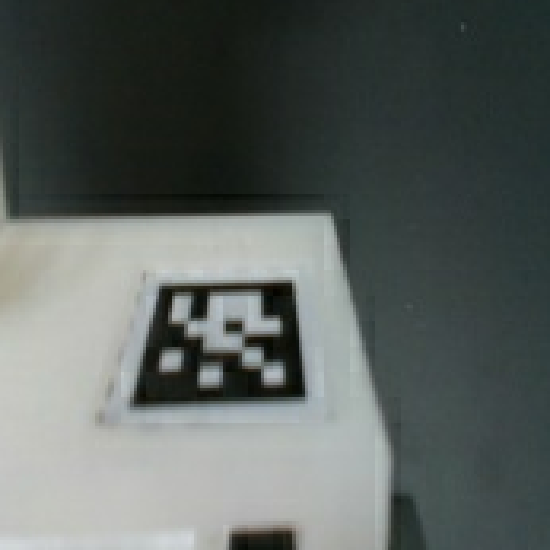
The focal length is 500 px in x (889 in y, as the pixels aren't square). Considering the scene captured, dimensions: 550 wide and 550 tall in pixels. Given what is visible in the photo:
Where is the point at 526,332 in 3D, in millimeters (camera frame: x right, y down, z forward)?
(74, 9, 147)

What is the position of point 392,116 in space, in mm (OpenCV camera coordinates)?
(31, -24, 134)

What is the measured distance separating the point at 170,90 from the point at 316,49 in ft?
0.128

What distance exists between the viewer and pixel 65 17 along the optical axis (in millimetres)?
130

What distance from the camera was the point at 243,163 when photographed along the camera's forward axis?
0.137m

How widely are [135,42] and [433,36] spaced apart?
0.077 m

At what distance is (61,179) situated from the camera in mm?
139

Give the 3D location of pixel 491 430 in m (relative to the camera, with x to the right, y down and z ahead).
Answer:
(0.066, 0.027, 0.155)

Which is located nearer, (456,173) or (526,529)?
(456,173)

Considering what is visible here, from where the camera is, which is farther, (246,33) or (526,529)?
(526,529)

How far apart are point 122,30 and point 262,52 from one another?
3.6 cm

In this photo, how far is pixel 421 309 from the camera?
146 millimetres

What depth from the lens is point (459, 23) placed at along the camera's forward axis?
12.8cm

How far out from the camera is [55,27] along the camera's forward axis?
0.130 metres

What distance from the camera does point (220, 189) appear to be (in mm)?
139

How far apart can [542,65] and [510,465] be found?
0.229ft

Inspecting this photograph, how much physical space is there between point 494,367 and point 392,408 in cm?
3.1

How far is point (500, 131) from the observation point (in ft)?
0.440

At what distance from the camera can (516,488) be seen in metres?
0.159

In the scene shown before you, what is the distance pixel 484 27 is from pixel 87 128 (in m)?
0.106
